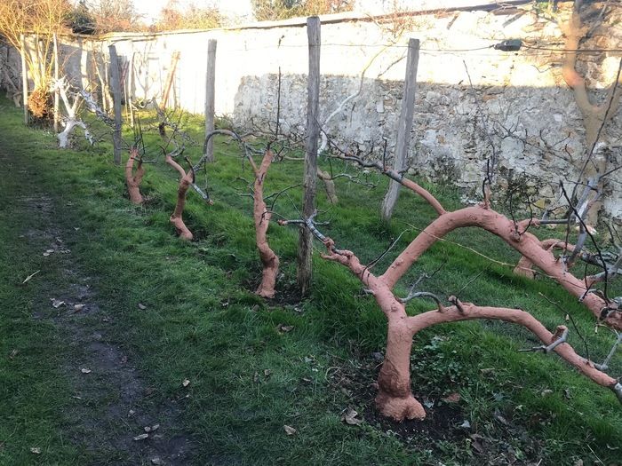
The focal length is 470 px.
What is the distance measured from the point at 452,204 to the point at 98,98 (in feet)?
41.3

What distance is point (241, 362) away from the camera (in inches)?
134

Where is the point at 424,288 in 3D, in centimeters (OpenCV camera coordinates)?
(119, 58, 491)

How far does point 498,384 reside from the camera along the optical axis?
10.7 feet

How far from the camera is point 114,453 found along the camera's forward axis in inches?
105

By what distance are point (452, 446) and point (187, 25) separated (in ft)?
72.0

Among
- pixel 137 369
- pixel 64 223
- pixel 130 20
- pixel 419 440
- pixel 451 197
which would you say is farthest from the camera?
pixel 130 20

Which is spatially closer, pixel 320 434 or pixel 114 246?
pixel 320 434

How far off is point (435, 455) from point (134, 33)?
17.0m

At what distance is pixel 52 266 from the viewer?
474cm

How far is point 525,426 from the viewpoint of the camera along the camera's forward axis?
9.78ft

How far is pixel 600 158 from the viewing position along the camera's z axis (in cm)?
661

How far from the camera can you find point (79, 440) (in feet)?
8.95

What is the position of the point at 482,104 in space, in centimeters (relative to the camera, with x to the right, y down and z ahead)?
(291, -218, 791)

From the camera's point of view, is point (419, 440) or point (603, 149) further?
point (603, 149)

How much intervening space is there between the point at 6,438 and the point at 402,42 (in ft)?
29.3

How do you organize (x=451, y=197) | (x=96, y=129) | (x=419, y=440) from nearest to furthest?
(x=419, y=440) < (x=451, y=197) < (x=96, y=129)

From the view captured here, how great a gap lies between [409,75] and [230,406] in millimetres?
4716

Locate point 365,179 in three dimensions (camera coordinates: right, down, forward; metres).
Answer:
(0.94, -0.92, 8.08)

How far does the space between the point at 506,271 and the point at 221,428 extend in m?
3.76

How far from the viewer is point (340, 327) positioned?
151 inches

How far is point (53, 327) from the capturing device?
3.79 metres

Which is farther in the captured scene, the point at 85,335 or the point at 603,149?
the point at 603,149
